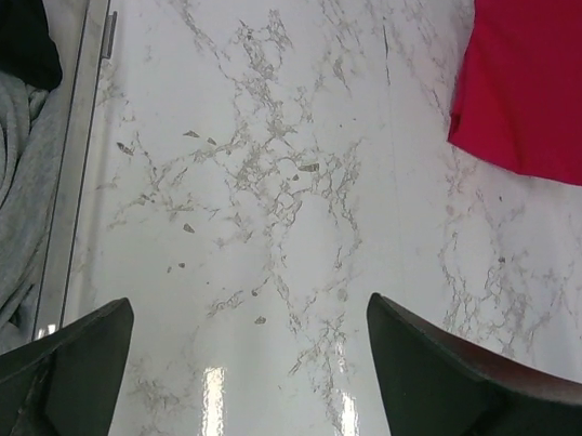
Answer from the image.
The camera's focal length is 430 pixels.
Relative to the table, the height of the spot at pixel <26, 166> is 4.2 centimetres.
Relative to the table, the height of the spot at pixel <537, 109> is 6.5 centimetres.
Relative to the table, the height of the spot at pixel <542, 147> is 5.6 centimetres.
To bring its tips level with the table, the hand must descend 21.5 centimetres.
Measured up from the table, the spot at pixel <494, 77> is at 3.9 centimetres.
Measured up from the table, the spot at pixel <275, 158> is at 0.0 centimetres.
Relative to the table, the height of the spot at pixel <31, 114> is 3.0 centimetres.
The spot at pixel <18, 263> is 4.3 centimetres above the table.
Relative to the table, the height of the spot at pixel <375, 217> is 0.0 centimetres.
